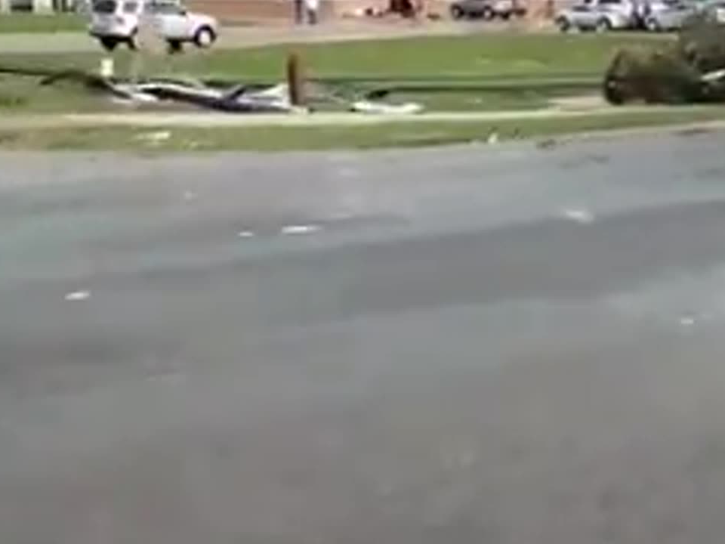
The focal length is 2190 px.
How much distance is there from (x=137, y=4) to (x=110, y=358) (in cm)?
5328

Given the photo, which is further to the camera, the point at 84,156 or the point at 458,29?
the point at 458,29

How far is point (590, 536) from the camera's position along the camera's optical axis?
24.0 ft

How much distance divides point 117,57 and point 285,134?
22.7 m

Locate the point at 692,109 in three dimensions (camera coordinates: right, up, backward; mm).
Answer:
(4972, 2455, -33049)

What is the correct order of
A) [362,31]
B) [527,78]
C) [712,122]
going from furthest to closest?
[362,31]
[527,78]
[712,122]

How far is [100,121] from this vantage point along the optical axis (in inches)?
1171

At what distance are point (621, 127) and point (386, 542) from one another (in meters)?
22.7

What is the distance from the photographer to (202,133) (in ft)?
91.3

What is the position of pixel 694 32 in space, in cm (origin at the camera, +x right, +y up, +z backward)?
(538, 389, -3552)

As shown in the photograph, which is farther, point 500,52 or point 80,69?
point 500,52

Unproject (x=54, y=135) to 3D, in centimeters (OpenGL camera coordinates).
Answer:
(-387, 171, -2753)

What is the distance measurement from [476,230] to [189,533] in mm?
9355

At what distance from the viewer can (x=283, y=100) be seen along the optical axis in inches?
1329

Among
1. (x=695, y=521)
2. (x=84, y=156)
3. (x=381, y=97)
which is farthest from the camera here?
(x=381, y=97)

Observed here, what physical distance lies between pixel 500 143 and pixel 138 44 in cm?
3410

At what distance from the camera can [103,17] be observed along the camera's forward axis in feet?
200

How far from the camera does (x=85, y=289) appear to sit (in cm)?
1292

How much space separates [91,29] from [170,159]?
1481 inches

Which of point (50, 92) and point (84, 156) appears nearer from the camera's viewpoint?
point (84, 156)

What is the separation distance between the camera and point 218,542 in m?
7.15

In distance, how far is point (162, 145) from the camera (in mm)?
26507

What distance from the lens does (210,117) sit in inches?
1217
